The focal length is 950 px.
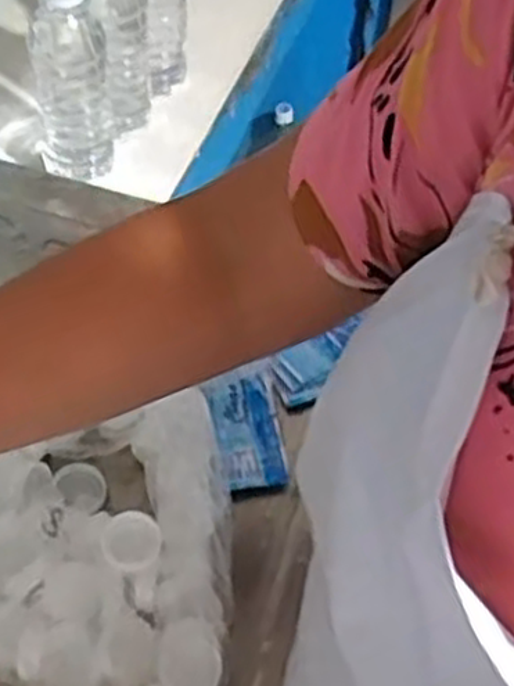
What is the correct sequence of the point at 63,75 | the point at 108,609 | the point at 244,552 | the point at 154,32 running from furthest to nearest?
the point at 154,32
the point at 63,75
the point at 244,552
the point at 108,609

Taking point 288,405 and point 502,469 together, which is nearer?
point 502,469

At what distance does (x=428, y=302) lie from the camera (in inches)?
11.97

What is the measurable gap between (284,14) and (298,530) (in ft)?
1.977

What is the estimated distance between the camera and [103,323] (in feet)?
1.321

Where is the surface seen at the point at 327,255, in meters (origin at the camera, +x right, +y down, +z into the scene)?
(0.028, -0.035, 0.376)

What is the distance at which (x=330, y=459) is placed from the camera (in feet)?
1.133

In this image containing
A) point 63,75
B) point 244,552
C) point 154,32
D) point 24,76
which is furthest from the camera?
point 24,76

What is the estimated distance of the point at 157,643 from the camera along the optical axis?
0.490 m

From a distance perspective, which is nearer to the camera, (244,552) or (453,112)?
(453,112)

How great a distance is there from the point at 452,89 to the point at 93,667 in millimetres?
335

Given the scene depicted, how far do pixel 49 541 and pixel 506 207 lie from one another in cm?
33.2

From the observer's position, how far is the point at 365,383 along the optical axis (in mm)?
330

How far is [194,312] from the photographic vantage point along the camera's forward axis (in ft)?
1.345

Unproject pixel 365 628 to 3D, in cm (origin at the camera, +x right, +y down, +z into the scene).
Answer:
(3.4, 9.0, 30.3)

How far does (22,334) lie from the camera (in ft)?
1.301

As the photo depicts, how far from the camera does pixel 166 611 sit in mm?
497

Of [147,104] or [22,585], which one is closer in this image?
[22,585]

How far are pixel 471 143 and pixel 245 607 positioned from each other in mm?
315

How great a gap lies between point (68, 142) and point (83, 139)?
0.043 feet

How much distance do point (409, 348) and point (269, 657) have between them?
260 millimetres

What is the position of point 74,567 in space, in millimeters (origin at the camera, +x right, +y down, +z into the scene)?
(-96, 118, 504)

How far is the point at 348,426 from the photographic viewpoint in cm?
33.6
